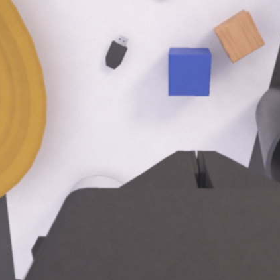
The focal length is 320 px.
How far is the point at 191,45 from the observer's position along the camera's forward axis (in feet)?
0.812

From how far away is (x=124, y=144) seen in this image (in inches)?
11.54

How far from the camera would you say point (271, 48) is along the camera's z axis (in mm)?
240

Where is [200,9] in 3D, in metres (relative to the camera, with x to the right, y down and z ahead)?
(0.046, -0.099, 0.235)

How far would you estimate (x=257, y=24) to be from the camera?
0.768ft

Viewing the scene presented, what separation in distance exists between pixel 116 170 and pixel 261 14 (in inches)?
7.28

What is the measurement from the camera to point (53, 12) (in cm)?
25.0

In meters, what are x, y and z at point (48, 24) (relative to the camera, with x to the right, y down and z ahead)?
(-0.071, -0.091, 0.254)

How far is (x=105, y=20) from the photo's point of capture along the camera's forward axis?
247 millimetres

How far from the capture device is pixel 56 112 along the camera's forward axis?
0.941 ft

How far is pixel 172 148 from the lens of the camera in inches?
11.37

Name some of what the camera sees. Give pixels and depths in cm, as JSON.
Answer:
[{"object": "block", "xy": [189, 72], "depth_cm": 22.6}, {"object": "plug", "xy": [116, 52], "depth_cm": 25.1}]
